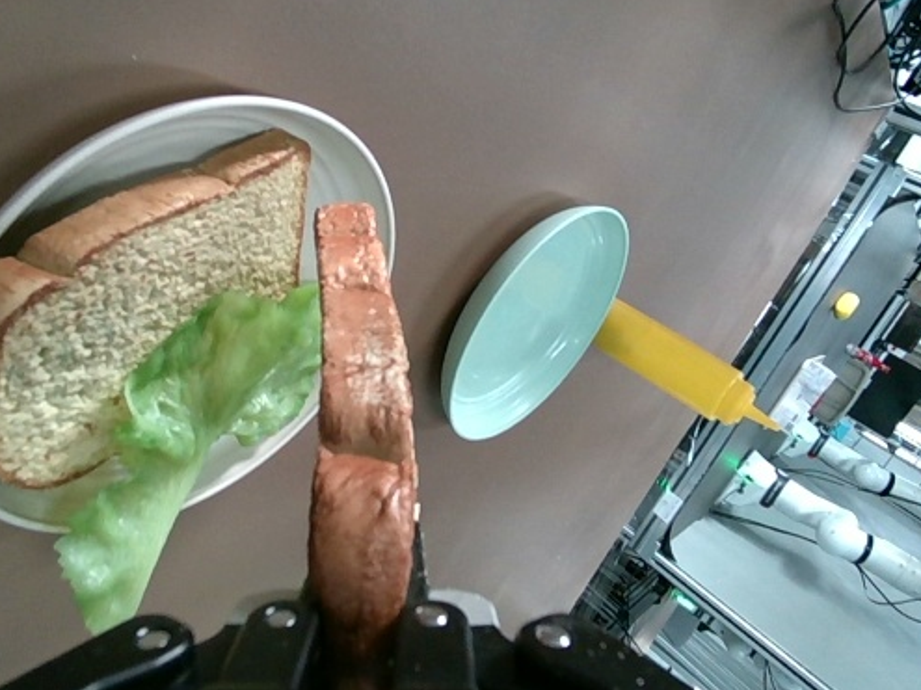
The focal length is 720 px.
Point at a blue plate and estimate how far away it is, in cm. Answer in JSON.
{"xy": [533, 317], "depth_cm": 55.4}
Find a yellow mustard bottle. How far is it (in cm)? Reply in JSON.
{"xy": [702, 382], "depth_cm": 58.2}
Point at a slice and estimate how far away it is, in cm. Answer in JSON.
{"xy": [45, 335], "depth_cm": 21.5}
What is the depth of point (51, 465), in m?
0.249
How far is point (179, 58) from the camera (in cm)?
24.4
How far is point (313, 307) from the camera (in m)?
0.295
